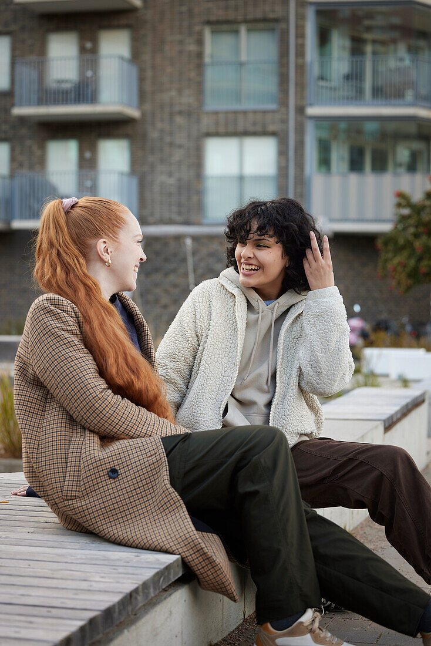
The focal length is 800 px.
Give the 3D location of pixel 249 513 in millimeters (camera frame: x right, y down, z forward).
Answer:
(110, 620, 2590)

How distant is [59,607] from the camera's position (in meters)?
2.06

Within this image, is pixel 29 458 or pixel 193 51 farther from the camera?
pixel 193 51

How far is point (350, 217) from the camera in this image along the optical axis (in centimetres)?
2184

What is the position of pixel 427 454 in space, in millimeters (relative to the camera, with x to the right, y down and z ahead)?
(2036, 1258, 7629)

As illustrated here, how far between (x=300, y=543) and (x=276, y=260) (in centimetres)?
135

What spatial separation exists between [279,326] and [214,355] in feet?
1.19

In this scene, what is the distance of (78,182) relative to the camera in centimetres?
2230

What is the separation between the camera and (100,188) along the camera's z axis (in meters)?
22.0

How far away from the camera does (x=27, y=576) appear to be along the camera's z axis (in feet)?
7.55

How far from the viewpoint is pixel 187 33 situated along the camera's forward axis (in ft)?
71.2

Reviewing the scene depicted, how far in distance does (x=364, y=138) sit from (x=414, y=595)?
2124cm

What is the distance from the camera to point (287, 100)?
2158cm

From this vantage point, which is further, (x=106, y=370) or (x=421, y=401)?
(x=421, y=401)

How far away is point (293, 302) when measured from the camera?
360 cm

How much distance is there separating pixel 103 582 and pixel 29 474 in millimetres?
588

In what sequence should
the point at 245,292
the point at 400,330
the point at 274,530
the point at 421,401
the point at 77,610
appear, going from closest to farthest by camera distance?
the point at 77,610
the point at 274,530
the point at 245,292
the point at 421,401
the point at 400,330

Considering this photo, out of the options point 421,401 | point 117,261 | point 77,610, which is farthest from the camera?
point 421,401

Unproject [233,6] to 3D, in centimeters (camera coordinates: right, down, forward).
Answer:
(48, -849, 2133)

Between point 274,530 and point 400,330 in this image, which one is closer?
point 274,530

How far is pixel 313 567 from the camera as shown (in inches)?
103

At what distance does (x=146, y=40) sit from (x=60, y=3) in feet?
8.20

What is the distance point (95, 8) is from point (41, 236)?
68.4 feet
